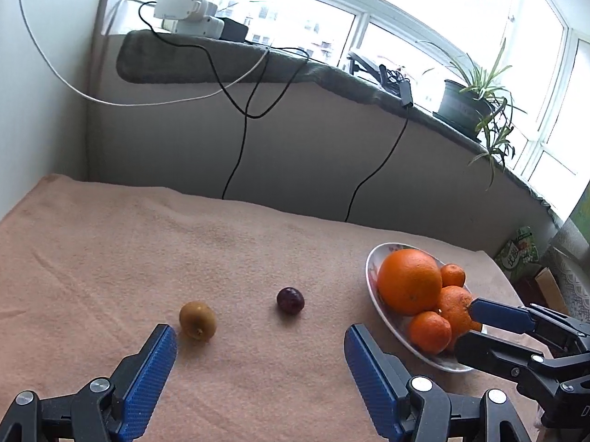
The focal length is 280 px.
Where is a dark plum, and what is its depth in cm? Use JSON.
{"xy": [291, 300], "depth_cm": 23.8}
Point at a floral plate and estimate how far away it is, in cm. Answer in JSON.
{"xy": [374, 299], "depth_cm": 23.7}
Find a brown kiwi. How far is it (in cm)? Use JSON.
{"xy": [197, 320], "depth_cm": 19.2}
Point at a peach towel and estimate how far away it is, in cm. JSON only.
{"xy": [81, 279], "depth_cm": 20.8}
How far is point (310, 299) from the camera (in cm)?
26.3
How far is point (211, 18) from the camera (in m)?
0.32
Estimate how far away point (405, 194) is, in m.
0.53
